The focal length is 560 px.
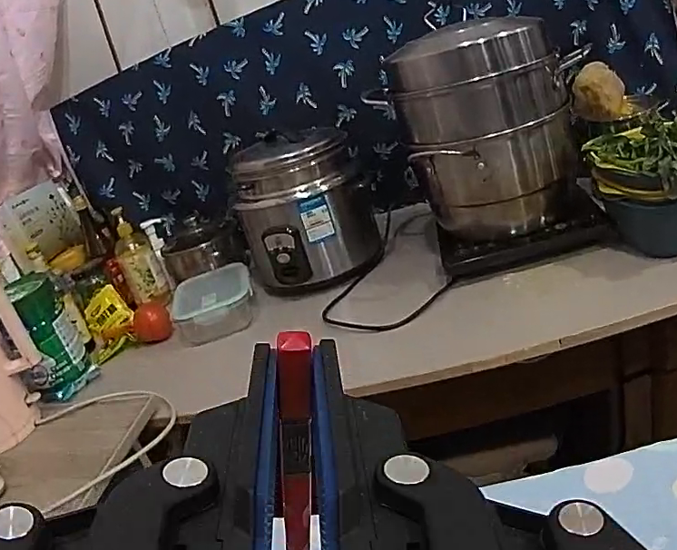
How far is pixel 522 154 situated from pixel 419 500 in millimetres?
786

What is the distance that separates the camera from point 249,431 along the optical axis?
95 mm

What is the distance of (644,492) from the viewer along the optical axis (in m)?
0.432

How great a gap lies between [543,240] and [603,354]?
0.201 meters

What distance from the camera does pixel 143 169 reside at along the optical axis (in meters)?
1.267

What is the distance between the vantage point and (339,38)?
1078 mm

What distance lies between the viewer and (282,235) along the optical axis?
3.138ft

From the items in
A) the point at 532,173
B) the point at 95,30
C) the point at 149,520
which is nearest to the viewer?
the point at 149,520

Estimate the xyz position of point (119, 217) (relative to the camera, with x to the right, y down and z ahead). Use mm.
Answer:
(-458, -116, 1113)

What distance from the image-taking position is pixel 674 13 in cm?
88.6

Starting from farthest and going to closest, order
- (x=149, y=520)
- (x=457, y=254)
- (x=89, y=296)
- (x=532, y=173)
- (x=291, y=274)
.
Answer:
1. (x=89, y=296)
2. (x=291, y=274)
3. (x=457, y=254)
4. (x=532, y=173)
5. (x=149, y=520)

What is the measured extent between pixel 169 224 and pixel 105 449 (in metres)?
0.770

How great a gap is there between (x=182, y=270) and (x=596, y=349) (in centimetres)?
82.8

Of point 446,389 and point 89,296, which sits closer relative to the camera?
point 446,389

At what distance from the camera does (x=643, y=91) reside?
952mm

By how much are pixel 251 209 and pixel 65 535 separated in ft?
3.014

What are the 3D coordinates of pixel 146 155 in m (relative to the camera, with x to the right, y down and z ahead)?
(-0.450, -0.277, 1.248)

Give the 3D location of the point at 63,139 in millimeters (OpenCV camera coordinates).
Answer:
(-678, -328, 1245)

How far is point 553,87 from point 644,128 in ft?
0.532

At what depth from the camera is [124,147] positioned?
1244mm

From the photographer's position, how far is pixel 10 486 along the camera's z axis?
2.051ft

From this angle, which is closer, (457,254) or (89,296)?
(457,254)

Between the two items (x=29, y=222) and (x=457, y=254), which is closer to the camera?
(x=457, y=254)
